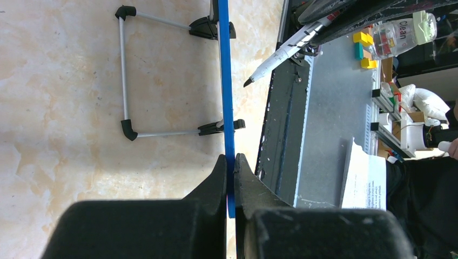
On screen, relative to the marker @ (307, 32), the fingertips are lower.
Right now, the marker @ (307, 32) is 96 mm from the gripper tips.
